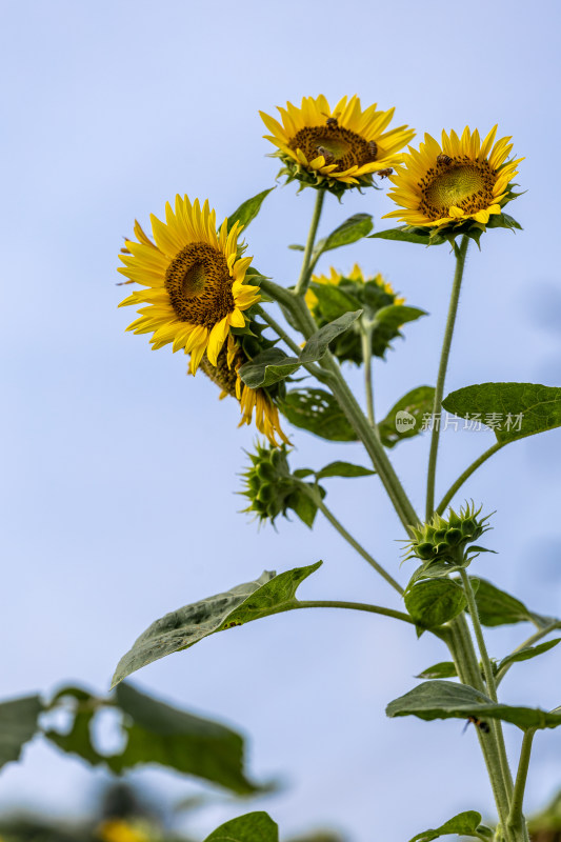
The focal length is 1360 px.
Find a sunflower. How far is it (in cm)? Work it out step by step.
Location: (188, 281)
Opposite edges: (178, 195), (195, 372)
Size in pixels = sqrt((195 - 178)^2 + (372 - 195)^2) = 178 px
Actual size ≈ 13.2 cm
Distance = focal length * actual size / size in pixels = 1360 * 13.2 / 178 = 100.9 cm
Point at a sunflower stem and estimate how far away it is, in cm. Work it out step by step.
Location: (442, 374)
Opposite edges: (425, 517), (463, 237)
Size in pixels = sqrt((463 - 425)^2 + (517 - 237)^2) = 283 px
Actual size ≈ 21.0 cm
Distance = focal length * actual size / size in pixels = 1360 * 21.0 / 283 = 100.9 cm
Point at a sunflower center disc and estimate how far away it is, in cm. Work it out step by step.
Location: (333, 145)
Opposite edges: (294, 137), (375, 156)
Size in pixels = sqrt((375 - 294)^2 + (156 - 137)^2) = 83 px
Actual size ≈ 6.6 cm
Distance = focal length * actual size / size in pixels = 1360 * 6.6 / 83 = 108.1 cm
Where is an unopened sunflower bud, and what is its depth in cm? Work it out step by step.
Location: (447, 536)
Opposite edges: (406, 556), (487, 518)
Size in pixels = sqrt((487 - 406)^2 + (556 - 518)^2) = 89 px
Actual size ≈ 6.1 cm
Distance = focal length * actual size / size in pixels = 1360 * 6.1 / 89 = 93.2 cm
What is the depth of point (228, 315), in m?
0.977
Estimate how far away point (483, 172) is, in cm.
103.6
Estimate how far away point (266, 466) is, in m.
1.094
